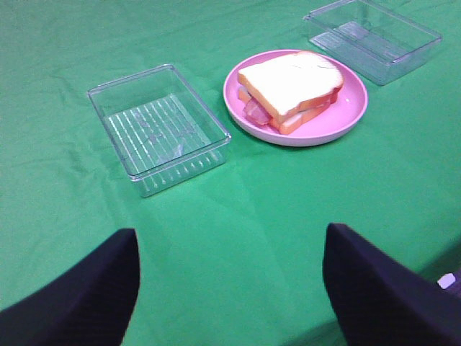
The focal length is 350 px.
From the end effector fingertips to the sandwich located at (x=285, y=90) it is 16 inches.
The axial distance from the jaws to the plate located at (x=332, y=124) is 16 inches.
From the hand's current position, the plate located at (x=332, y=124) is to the right.
